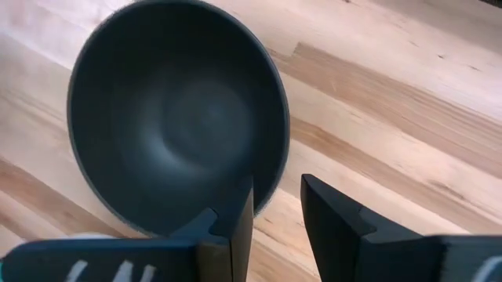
Q1. If the hand keeps moving straight where it points, how far until the fingertips are level with the black bowl at pixel [176, 117]? Measure in inches. Leave out the unit.
A1. 4.1

Q2. If you want to line up with the black bowl at pixel [176, 117], is it a left or a right move?
A2. left

